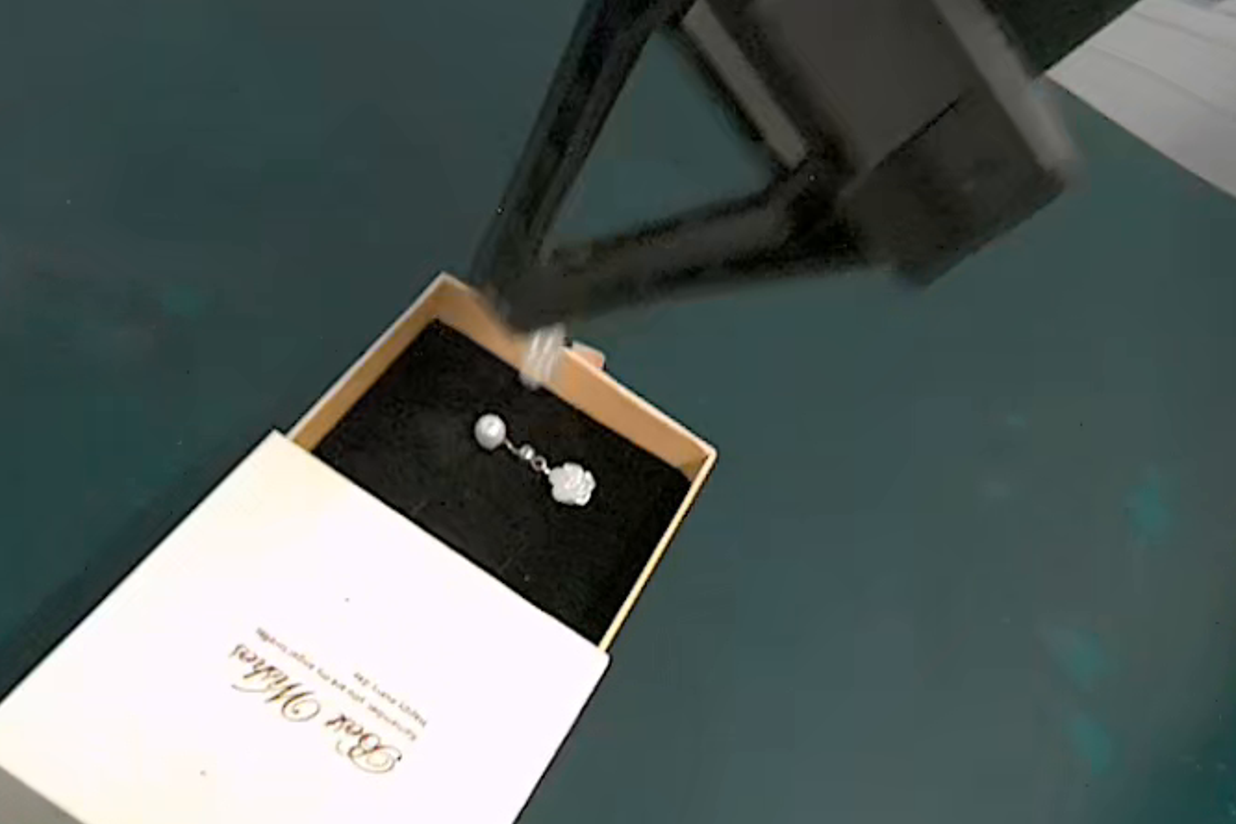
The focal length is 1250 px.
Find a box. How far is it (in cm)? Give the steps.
Location: (275, 749)
Edge pixels: (184, 522), (541, 774)
Apparent size = sqrt((541 - 184)^2 + (774 - 522)^2) = 437 px
True size ≈ 8.8 cm
Depth = focal length * true size / apparent size = 1250 * 8.8 / 437 = 25.2 cm
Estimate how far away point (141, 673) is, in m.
0.237
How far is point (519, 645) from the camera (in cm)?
26.8
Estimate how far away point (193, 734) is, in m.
0.234
